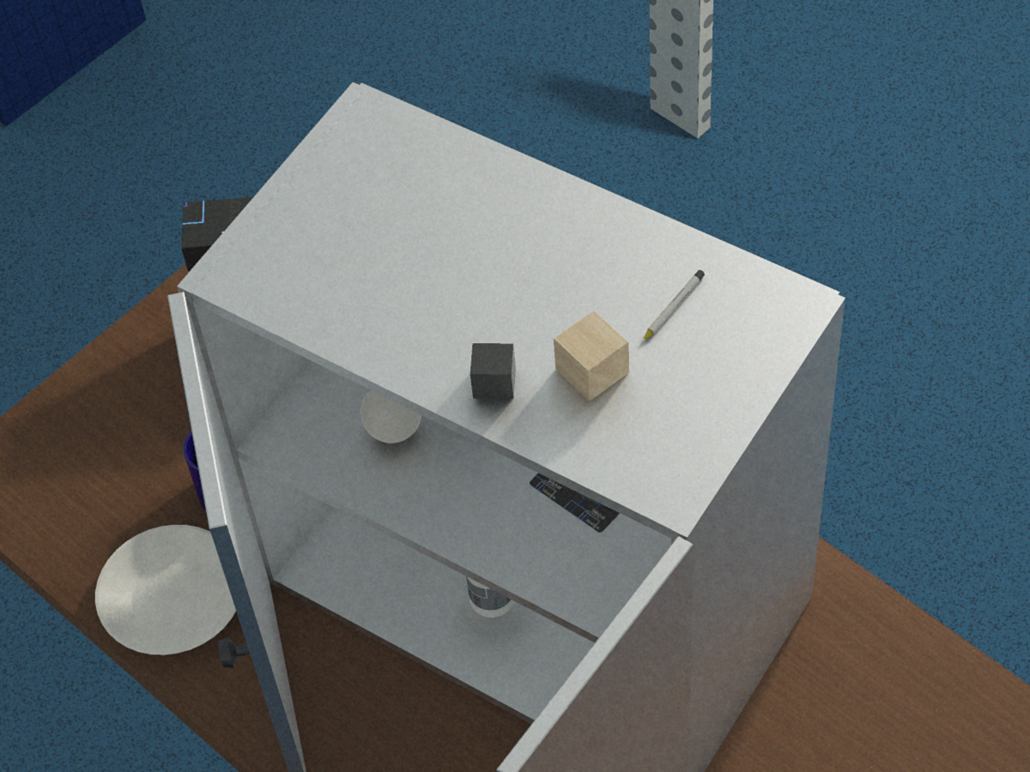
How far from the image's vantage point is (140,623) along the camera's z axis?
227.9 cm

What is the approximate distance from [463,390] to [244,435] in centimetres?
35.0

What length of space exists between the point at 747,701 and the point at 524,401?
53.7cm

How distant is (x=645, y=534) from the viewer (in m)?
2.01

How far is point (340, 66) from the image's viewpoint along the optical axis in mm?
3961

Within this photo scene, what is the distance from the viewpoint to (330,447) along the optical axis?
208.1cm

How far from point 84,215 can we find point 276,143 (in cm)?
35.3

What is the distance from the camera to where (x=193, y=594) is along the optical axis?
90.34 inches

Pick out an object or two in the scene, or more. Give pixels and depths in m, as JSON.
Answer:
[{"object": "plate", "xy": [164, 591], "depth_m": 2.298}, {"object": "ball", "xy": [387, 419], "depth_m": 2.037}]

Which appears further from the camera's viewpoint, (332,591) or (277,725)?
(332,591)

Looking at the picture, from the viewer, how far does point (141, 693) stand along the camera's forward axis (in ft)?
10.73

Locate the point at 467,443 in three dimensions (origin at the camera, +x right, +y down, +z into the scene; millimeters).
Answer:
(-44, 53, 2075)

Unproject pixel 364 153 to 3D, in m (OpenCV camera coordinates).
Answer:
(-0.133, -0.205, 1.962)

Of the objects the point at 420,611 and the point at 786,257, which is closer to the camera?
the point at 420,611

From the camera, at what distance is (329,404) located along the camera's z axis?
6.918 feet

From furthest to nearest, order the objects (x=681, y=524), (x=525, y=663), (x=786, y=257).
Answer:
(x=786, y=257) → (x=525, y=663) → (x=681, y=524)

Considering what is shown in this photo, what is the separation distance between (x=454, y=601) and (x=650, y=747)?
1.349 feet

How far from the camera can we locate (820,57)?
153.96 inches
